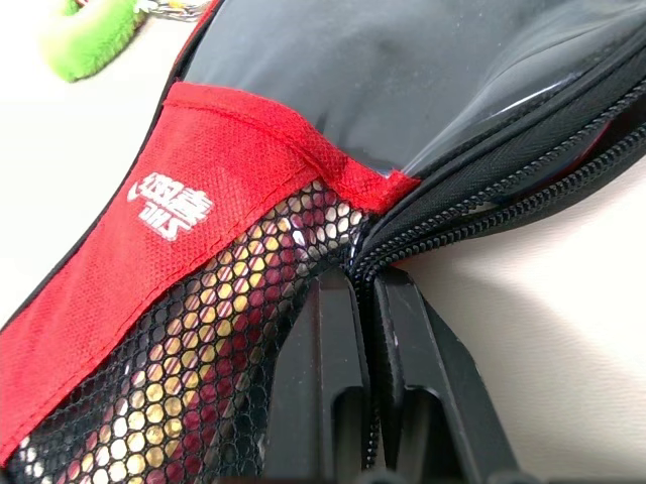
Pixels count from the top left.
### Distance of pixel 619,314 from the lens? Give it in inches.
3.3

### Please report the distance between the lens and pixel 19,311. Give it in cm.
14.2

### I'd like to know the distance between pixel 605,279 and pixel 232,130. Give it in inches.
3.9

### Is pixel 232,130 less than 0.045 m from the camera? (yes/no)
no

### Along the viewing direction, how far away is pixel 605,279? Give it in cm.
8.7

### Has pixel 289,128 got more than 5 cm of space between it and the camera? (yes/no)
yes

